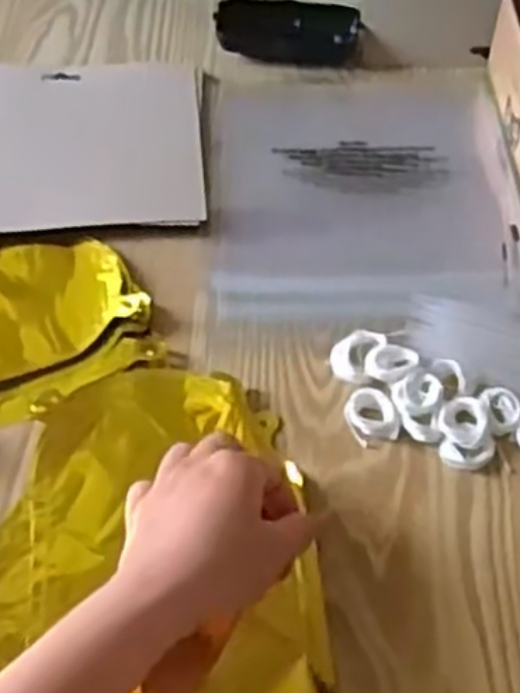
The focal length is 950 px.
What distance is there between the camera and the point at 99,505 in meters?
0.50

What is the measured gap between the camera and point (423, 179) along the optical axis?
65.7 cm

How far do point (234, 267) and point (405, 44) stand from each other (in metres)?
0.28

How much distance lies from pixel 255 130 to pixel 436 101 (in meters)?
0.15

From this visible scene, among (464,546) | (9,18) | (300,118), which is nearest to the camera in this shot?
(464,546)

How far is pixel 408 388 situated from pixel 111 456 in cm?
16.5

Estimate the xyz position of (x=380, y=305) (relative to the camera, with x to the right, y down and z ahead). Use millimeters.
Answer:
(74, -25, 578)

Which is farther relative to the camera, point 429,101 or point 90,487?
point 429,101

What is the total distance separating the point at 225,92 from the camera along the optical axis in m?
0.70

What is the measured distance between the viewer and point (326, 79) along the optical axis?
2.411 feet

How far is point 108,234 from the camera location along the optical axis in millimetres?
621

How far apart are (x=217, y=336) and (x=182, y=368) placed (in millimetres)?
31

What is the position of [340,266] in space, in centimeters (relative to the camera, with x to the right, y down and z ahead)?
(5.1, -5.1, 60.1)

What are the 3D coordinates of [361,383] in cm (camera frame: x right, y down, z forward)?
(5.8, 2.1, 53.8)

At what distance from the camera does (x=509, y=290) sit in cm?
58.6

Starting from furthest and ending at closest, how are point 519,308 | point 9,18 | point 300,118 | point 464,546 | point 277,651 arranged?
point 9,18
point 300,118
point 519,308
point 464,546
point 277,651

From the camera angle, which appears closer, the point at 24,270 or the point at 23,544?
the point at 23,544

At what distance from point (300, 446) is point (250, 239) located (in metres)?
0.16

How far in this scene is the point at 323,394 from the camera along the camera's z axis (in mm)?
541

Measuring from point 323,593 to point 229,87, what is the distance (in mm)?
402

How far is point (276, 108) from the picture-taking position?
701 millimetres

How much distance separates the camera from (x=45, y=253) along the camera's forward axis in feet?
1.97

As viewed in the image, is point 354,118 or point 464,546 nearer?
point 464,546
